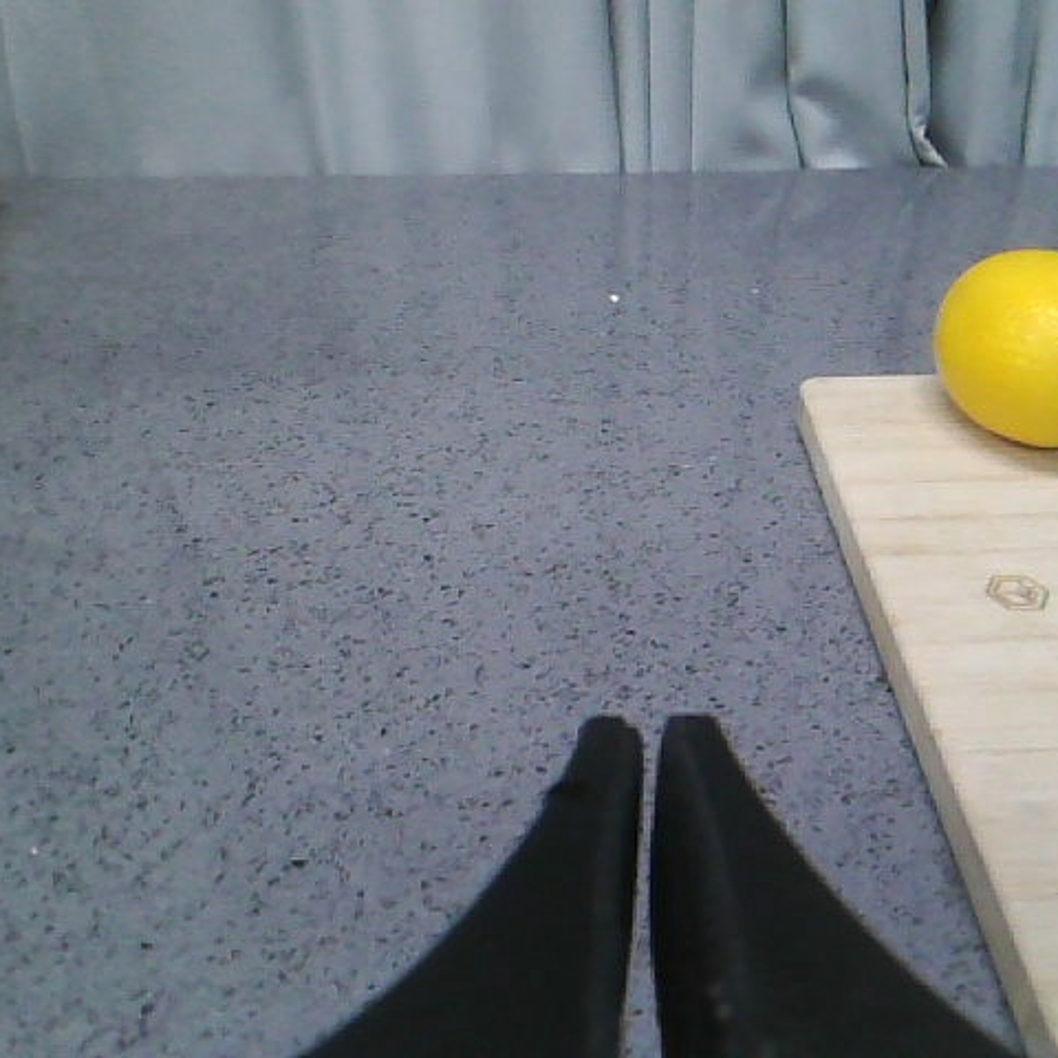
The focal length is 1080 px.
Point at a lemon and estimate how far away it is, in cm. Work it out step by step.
Location: (1050, 340)
Edge pixels: (1050, 250), (1050, 446)
Span in the image = 446 - 250 = 196 px
Actual span ~ 6.8 cm
Depth = focal length * actual span / span in the image = 1080 * 6.8 / 196 = 37.5 cm
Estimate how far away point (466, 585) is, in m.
0.346
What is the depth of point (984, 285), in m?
0.372
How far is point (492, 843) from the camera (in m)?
0.263
